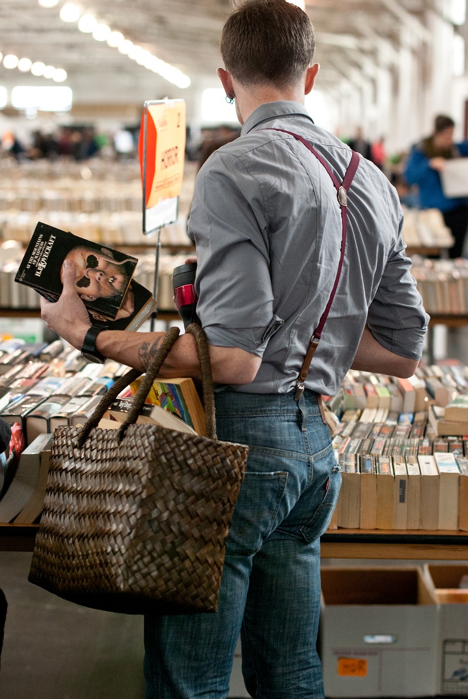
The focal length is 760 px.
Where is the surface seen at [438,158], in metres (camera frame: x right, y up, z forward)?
(2.02, 1.89, 7.48)

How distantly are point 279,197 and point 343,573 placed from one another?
59.9 inches

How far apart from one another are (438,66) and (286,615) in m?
15.8

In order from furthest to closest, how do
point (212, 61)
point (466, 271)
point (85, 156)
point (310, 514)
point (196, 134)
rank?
point (212, 61) > point (196, 134) > point (85, 156) > point (466, 271) > point (310, 514)

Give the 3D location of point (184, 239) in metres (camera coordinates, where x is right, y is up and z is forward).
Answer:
(-0.44, 0.99, 6.78)

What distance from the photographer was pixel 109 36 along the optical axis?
51.1 feet

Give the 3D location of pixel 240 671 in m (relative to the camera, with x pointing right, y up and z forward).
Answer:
(0.02, -0.98, 2.29)

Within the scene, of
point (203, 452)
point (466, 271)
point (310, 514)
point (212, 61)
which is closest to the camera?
point (203, 452)

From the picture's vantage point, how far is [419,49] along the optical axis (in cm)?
1734

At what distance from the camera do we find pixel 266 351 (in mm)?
1352

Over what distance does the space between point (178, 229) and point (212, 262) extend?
18.2ft

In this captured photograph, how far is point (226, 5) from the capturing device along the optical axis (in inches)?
717

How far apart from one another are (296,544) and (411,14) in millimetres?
17052

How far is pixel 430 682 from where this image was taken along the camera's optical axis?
227cm

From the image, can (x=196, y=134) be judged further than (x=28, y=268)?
Yes

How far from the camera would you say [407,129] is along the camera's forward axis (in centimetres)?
1947

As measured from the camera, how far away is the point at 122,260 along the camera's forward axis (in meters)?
1.53

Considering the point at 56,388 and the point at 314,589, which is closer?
the point at 314,589

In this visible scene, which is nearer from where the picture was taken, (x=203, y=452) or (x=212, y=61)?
(x=203, y=452)

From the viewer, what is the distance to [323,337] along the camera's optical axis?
1.42m

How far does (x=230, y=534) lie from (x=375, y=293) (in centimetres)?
60

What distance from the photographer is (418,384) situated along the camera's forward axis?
263 centimetres

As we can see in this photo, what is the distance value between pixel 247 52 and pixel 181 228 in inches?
218
